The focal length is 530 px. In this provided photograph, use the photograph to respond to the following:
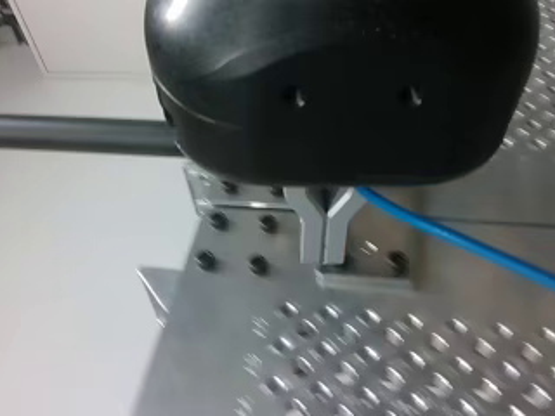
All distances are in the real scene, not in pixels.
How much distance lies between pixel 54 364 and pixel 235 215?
883 mm

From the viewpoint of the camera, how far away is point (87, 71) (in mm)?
1736

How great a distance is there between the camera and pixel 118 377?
3.281 feet

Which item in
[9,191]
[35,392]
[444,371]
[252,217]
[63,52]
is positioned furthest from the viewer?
[63,52]

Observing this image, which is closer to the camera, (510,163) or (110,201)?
(510,163)

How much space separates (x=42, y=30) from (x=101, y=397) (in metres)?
1.20

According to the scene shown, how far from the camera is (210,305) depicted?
0.879 feet

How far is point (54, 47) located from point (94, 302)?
953 millimetres

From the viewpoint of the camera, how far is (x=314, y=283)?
27.2 cm

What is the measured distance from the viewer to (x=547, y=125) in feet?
1.13

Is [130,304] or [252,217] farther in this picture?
[130,304]

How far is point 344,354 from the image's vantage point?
0.24 metres

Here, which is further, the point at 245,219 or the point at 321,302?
the point at 245,219

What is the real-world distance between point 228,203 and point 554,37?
299mm

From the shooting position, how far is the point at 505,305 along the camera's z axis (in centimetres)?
25.2

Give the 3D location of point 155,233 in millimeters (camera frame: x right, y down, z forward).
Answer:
(-292, 60, 1260)

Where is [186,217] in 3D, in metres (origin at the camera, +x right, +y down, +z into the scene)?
(-0.222, 0.023, 1.285)

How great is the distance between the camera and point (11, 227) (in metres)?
1.31

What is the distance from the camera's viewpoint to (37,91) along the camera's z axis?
172.4cm

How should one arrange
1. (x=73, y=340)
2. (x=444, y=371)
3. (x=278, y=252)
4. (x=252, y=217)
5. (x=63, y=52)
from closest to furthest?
(x=444, y=371) → (x=278, y=252) → (x=252, y=217) → (x=73, y=340) → (x=63, y=52)

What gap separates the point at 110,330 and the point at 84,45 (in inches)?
39.09

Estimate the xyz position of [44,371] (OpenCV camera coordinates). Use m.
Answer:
(-0.453, 0.318, 1.023)

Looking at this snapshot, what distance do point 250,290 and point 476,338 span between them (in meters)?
0.11
